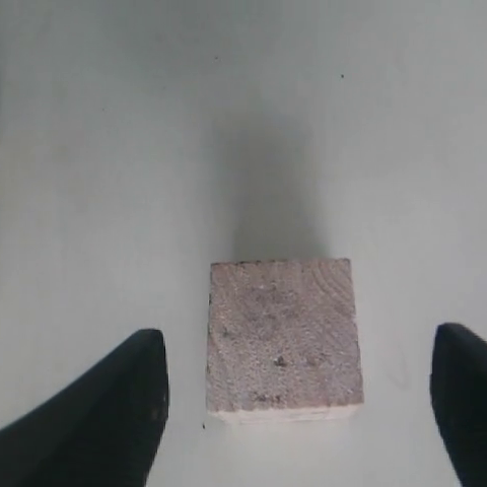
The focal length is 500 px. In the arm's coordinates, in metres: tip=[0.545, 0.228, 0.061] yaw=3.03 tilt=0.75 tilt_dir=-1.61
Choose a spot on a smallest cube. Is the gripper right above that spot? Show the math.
Smallest cube: at (282, 335)
Spot straight below the gripper: (304, 380)
Error right in the image ≈ -0.007 m
Error up in the image ≈ 0.014 m
Image right, in the arm's axes = (cos(yaw), sin(yaw)) = (cos(3.03), sin(3.03)) = (-0.994, 0.111)
Image up, in the arm's axes = (-sin(yaw), cos(yaw)) = (-0.111, -0.994)
Move = error right · image right + error up · image up = -0.007 · (-0.994, 0.111) + 0.014 · (-0.111, -0.994) = (0.005, -0.015) m
Target = tip + move = (0.545, 0.228) + (0.005, -0.015) = (0.550, 0.213) m
Distance to move = √(0.005² + (-0.015)²) = 0.016 m
Lined up (within 0.02 m)? 0.016 < 0.02, so yes
